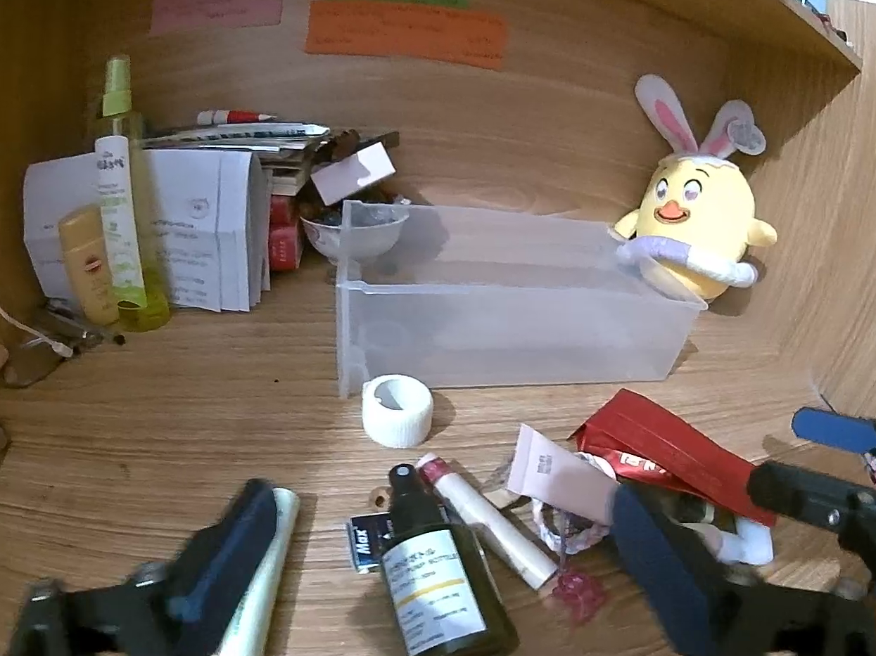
Q1. Pulled directly away from the camera, would the white tape roll lead the way ahead of the yellow chick plush?
A1. no

Q2. Between the yellow chick plush and the image centre, which has the smaller pixel x-coordinate, the object or the centre?
A2. the centre

Q3. Tap the yellow chick plush on its right side, camera view. Does the yellow chick plush end up farther or closer, relative to the white tape roll?
A3. closer

Q4. Making a collage where they overlap and the real depth order is kept, which of the yellow chick plush or the white tape roll goes behind?
A4. the yellow chick plush

